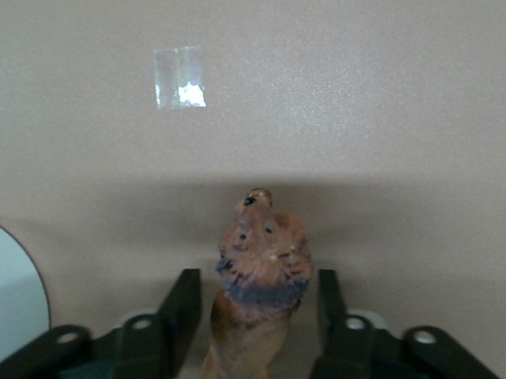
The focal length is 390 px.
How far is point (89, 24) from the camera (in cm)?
18.4
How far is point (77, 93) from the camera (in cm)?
18.5
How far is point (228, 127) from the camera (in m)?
0.184
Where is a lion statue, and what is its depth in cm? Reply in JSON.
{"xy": [258, 259], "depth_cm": 11.3}
